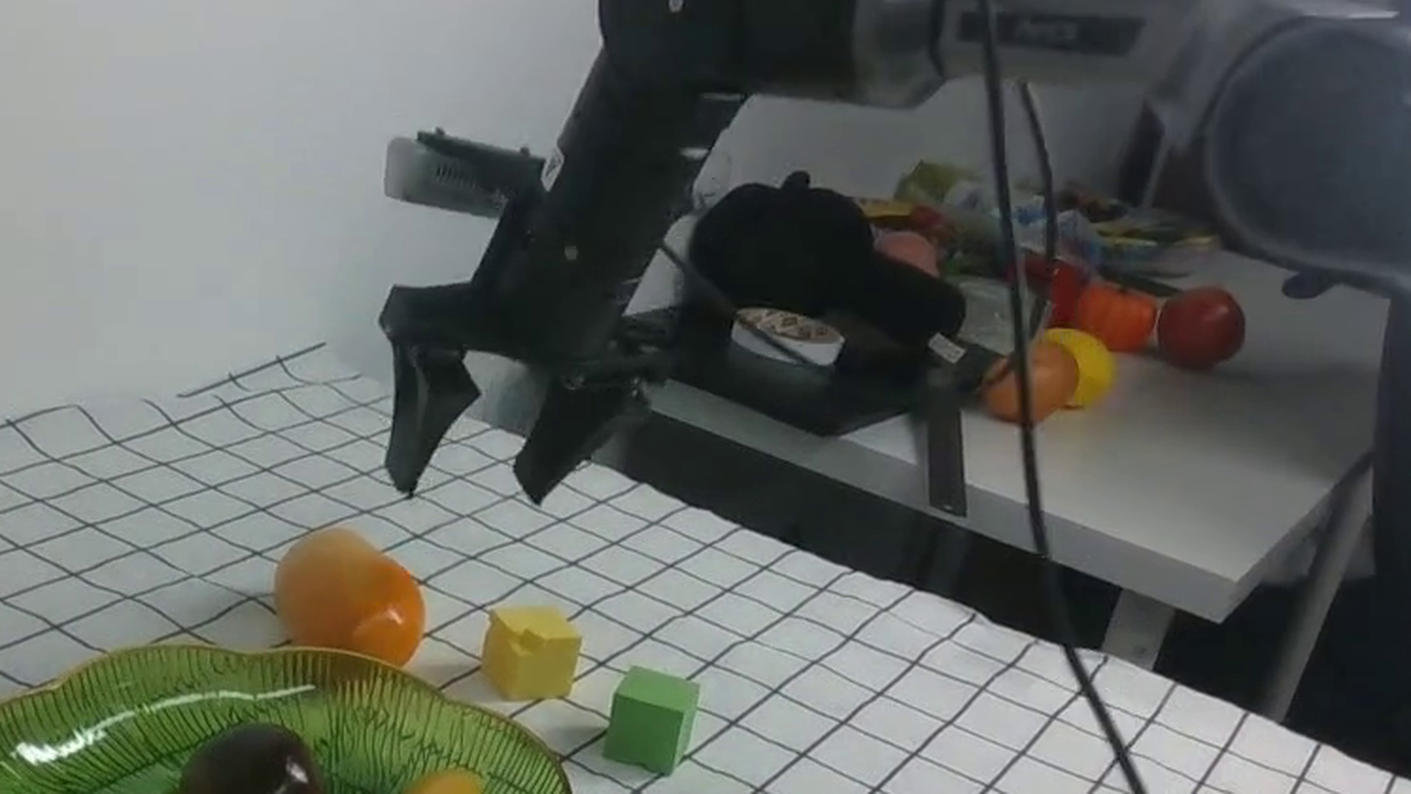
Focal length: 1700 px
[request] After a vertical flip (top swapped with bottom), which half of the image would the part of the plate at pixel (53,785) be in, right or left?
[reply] left
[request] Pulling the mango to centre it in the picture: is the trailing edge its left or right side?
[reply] left
